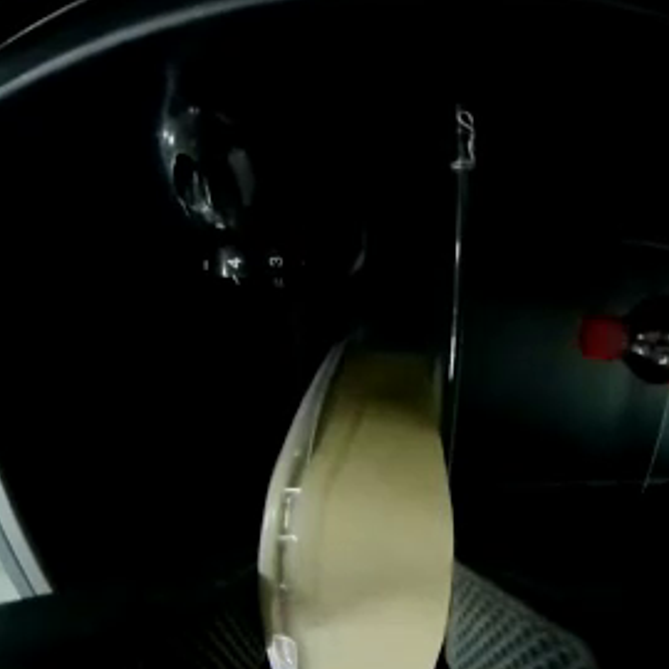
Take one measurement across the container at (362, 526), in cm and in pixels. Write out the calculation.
Actual size ≈ 5.2 cm
Edge pixels: (261, 527), (452, 527)
Size in pixels = 452 - 261 = 191 px
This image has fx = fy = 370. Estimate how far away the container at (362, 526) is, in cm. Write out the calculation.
Distance from the camera = focal length * actual size / size in pixels = 370 * 5.2 / 191 = 10.1 cm
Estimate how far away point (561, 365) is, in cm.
32.5
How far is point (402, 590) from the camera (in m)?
0.089
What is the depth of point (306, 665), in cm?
9.4
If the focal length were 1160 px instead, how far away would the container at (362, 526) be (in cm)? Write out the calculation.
Distance from the camera = focal length * actual size / size in pixels = 1160 * 5.2 / 191 = 31.6 cm
